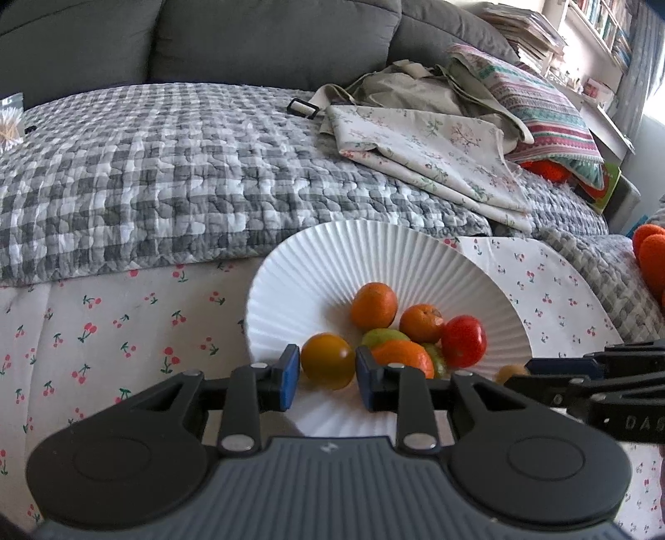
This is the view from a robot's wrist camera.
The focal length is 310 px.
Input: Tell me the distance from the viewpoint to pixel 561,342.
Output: 26.4 cm
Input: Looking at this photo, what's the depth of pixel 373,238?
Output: 26.7 cm
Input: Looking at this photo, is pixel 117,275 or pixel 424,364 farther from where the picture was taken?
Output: pixel 117,275
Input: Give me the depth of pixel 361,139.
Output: 33.5 cm
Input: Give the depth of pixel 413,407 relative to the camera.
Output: 7.4 cm
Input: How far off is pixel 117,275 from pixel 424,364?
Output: 23.9 cm
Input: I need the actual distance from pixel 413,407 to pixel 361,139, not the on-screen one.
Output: 32.7 cm
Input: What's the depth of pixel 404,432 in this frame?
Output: 6.3 cm
